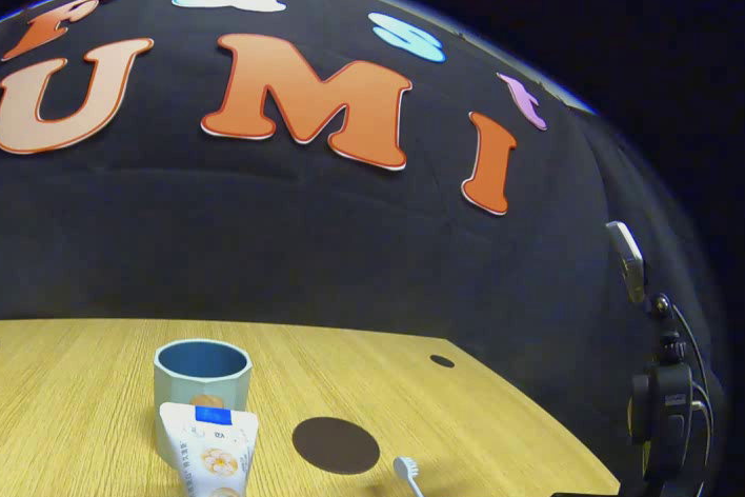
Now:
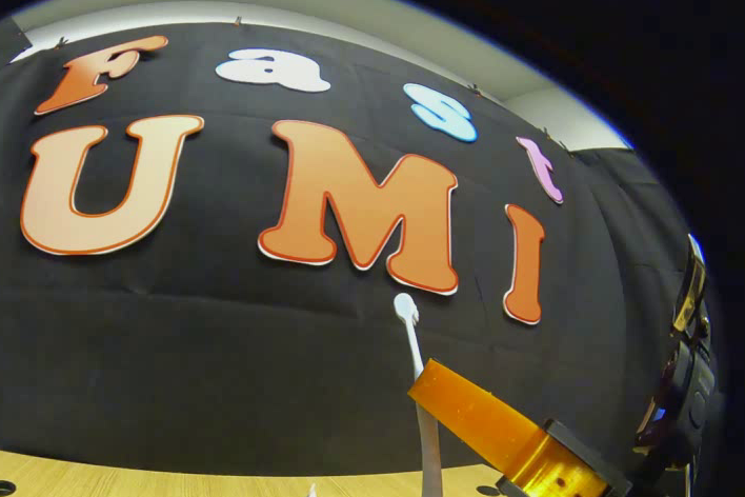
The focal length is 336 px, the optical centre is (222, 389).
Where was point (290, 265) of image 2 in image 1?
[233, 141]
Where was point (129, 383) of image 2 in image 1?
[94, 246]
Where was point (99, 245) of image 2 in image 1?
[61, 141]
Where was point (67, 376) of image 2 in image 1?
[41, 247]
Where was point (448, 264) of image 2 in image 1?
[396, 146]
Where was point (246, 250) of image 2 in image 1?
[191, 131]
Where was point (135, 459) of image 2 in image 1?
[102, 313]
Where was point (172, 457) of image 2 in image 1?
[134, 308]
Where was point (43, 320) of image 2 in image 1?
[19, 205]
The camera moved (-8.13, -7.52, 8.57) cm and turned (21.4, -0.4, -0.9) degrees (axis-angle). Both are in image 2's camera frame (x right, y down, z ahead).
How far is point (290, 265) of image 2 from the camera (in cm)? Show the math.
In image 1: (233, 141)
Lens distortion: too large to triangulate
Depth by eye: about 49.1 cm
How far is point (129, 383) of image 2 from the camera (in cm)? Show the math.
In image 1: (94, 246)
Lens distortion: too large to triangulate
Depth by eye: about 53.1 cm
